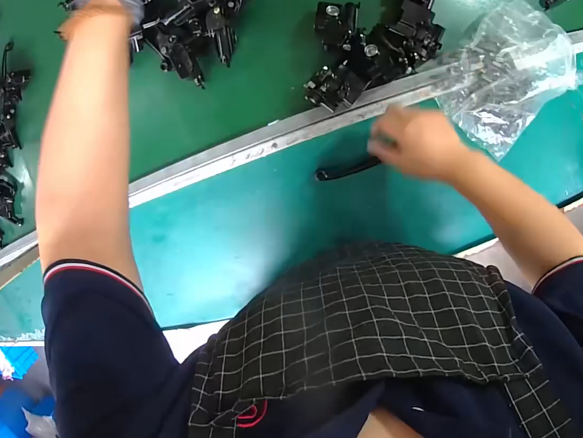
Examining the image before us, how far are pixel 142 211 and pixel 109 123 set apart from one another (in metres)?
0.36

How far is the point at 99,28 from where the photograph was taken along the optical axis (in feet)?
0.59

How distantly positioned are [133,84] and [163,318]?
1.511 ft

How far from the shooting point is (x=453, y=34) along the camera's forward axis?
384 mm

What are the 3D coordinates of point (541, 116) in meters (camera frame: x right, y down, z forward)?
(0.408, -0.155, 0.409)

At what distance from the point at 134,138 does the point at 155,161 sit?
53 millimetres

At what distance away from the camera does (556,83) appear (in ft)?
1.04

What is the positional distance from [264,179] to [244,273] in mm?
176

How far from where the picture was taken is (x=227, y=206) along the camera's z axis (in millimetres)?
524

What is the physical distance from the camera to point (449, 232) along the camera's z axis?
0.49 meters

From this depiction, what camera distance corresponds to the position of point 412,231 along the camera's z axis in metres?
0.50

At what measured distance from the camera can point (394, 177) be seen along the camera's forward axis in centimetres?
47.7

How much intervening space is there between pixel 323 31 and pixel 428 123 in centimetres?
18.1

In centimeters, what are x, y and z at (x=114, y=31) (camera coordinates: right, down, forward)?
(-13.3, -13.0, 18.8)

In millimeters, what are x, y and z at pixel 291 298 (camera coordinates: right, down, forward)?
(0, 59, 242)

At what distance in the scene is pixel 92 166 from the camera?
19.8cm

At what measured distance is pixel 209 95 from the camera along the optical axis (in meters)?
0.46
